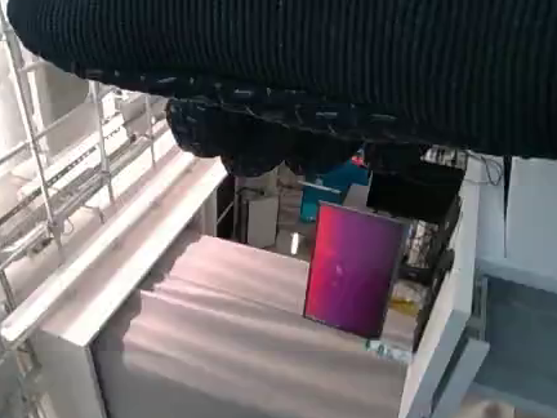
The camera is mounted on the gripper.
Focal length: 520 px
Is the glove at pixel (382, 34) less than 3.6 cm from the camera? Return a boolean. Answer: False
